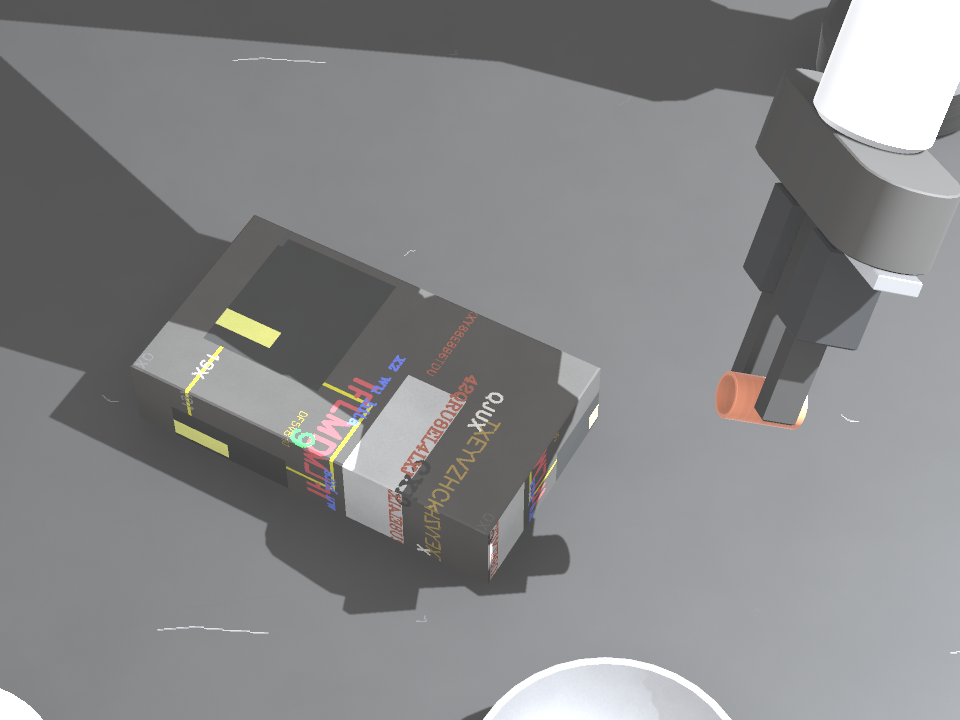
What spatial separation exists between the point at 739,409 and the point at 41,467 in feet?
1.04

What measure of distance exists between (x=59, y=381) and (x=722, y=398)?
31.3 centimetres

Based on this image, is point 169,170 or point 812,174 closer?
point 812,174

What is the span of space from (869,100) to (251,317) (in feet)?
1.02

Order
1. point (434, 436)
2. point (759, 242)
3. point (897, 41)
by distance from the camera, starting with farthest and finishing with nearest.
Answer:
1. point (434, 436)
2. point (759, 242)
3. point (897, 41)

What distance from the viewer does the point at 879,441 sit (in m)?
1.07

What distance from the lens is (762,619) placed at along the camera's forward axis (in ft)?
3.33

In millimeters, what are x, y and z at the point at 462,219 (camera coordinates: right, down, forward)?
(-8, -66, 1146)

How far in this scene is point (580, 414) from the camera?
1.05 metres

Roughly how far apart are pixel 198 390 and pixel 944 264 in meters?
0.35

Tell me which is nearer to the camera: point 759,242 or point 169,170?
point 759,242

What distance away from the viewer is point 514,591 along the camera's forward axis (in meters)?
1.02

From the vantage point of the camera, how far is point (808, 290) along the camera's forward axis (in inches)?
35.41

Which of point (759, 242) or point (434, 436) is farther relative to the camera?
point (434, 436)

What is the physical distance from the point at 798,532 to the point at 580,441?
0.336 feet

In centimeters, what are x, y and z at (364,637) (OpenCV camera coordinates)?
(-4.8, 11.5, 100.9)

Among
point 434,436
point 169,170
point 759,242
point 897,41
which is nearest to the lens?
point 897,41

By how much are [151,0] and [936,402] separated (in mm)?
446

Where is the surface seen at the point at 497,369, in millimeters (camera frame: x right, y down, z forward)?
(7, 4, 1044)

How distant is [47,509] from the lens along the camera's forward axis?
1047 mm

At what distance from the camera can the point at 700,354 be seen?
1098mm

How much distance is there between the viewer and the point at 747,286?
112.1 cm

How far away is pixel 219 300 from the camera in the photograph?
1067mm
